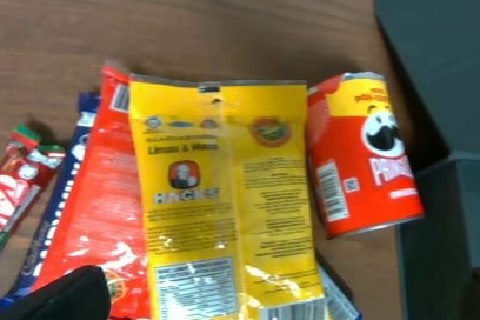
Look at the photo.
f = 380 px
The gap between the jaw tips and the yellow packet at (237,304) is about 0.13 m.
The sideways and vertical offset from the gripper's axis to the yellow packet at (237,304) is 0.02 m to the left and 0.10 m down.
